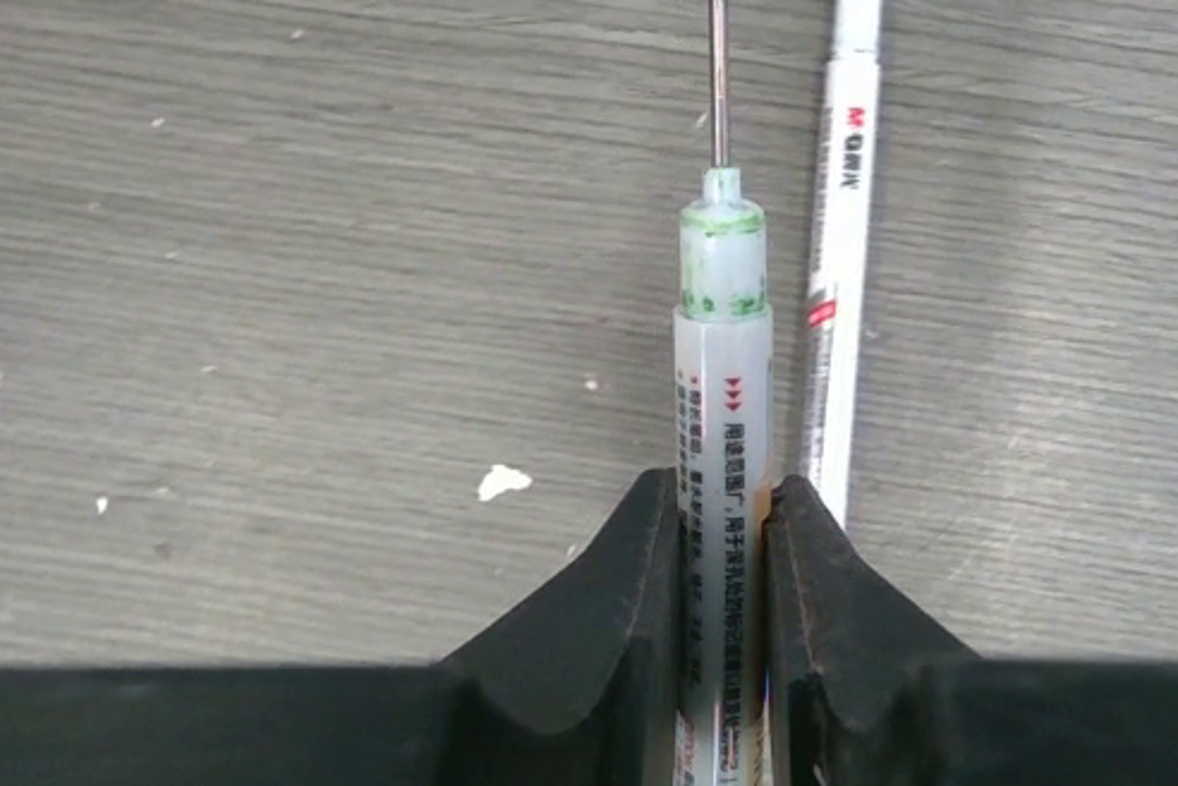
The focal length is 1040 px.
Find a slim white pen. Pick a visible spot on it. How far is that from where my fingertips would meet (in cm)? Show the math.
Where the fingertips would meet: pixel (720, 498), depth ≈ 14.9 cm
Slim white pen: pixel (721, 228), depth ≈ 12.0 cm
Forward = object depth - fingertip depth = 12.0 - 14.9 = -2.9 cm
Right of the fingertips ≈ 0.1 cm
Down from the fingertips ≈ -3.5 cm
Total distance = √(forward² + right² + down²) = √((-2.9)² + 0.1² + (-3.5)²) = 4.5 cm
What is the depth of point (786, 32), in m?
0.198
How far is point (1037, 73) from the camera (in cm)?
19.8
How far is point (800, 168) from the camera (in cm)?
20.1
